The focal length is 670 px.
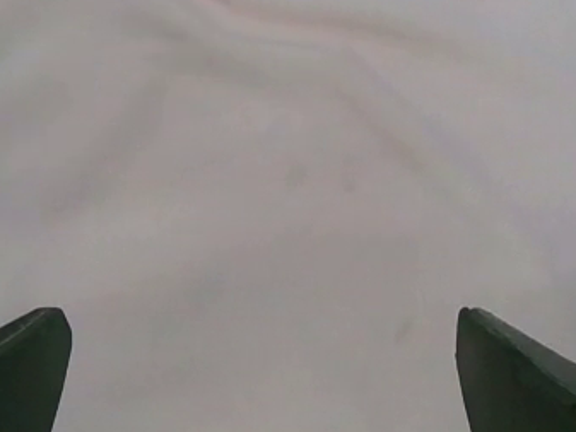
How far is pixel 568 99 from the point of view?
0.385m

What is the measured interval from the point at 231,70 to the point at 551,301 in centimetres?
22.9

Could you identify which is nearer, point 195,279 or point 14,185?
point 14,185

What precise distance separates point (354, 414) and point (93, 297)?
148 millimetres

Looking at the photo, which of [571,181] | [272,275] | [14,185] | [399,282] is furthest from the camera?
[571,181]

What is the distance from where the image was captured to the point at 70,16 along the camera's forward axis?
0.289m

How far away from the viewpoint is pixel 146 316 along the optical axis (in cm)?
30.8

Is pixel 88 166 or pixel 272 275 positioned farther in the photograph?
pixel 272 275

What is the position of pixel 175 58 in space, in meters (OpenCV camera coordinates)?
(-0.052, -0.072, 0.306)

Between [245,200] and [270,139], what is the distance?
0.032m

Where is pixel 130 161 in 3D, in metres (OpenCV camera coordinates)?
(-0.071, -0.025, 0.302)

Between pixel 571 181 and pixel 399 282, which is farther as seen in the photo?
pixel 571 181

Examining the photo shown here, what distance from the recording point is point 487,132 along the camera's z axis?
1.205 feet

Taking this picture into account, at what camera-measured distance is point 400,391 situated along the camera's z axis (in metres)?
0.357

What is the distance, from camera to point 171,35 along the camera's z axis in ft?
0.999

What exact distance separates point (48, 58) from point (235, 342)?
155 mm

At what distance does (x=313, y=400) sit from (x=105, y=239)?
5.22 inches

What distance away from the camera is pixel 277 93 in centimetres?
32.4

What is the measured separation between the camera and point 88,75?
0.294 m

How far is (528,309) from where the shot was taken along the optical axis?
384 mm

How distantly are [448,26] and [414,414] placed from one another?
0.210 metres

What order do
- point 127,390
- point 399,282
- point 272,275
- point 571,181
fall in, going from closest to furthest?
1. point 127,390
2. point 272,275
3. point 399,282
4. point 571,181

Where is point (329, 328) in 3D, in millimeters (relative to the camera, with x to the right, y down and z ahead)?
(21, 58, 341)
